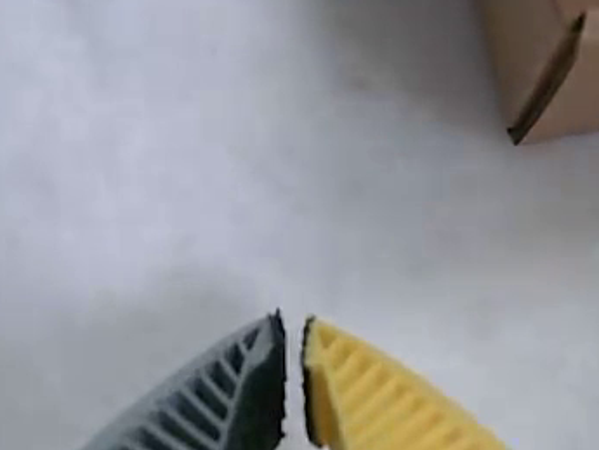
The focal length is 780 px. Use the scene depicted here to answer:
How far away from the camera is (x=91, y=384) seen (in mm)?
153

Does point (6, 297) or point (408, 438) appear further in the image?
point (6, 297)

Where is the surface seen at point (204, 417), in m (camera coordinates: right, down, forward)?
(-0.013, 0.025, 0.105)

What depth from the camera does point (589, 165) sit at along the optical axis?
0.482 feet

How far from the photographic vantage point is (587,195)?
14.6 cm

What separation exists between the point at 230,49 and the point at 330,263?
0.157ft

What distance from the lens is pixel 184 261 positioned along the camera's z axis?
0.15 meters

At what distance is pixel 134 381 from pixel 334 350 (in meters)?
0.05

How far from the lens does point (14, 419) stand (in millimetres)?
154

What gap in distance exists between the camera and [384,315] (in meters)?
0.15

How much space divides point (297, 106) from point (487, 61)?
0.04 m

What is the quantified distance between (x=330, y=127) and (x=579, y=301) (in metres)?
0.06

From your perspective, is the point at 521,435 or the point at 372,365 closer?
the point at 372,365

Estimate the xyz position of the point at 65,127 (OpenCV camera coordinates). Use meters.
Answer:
(-0.047, -0.020, 0.160)

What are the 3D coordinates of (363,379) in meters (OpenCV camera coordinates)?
(0.009, 0.022, 0.113)

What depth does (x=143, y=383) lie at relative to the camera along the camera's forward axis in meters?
0.15

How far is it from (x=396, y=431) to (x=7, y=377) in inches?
3.39

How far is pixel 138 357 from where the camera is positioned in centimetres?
15.2

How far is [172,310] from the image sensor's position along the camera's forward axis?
0.15 metres

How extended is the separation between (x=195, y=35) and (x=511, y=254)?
0.08 meters

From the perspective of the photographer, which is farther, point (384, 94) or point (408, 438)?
point (384, 94)
